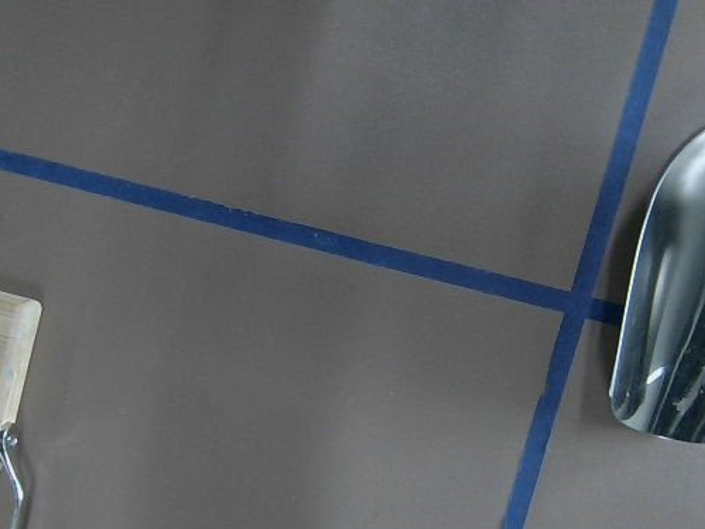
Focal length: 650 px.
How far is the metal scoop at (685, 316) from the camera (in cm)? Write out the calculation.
Real size ~ 12.9 cm
Edges: (685, 143), (685, 440)
Apparent size = 440 - 143 = 297 px
Distance = focal length * real size / apparent size = 650 * 12.9 / 297 = 28.2 cm
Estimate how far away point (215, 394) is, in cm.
32.1
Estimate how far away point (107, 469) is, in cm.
32.7
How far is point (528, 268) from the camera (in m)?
0.30
